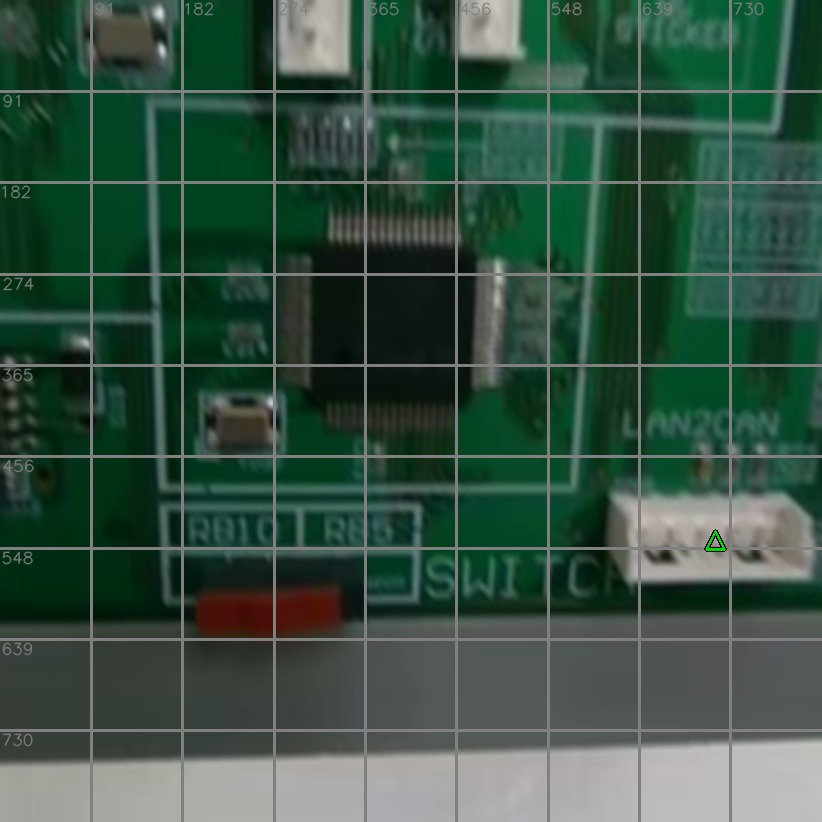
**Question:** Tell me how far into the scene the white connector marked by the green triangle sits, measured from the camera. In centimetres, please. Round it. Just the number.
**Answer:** 8

